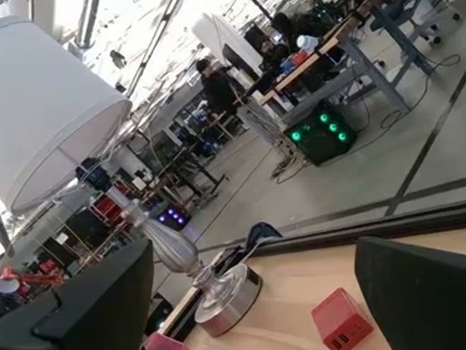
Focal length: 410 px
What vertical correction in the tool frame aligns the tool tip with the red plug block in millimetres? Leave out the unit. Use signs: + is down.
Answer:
+209
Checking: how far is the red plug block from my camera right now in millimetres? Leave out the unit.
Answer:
393
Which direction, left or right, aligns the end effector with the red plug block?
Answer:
right
